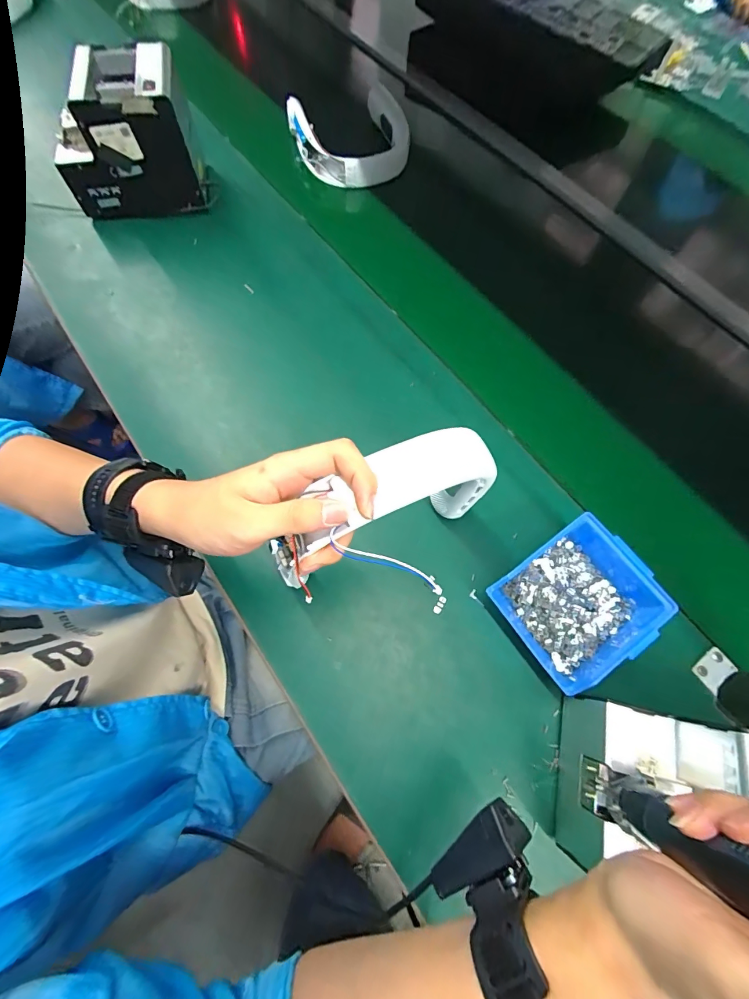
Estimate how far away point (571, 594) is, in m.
0.377
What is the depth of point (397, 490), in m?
0.326
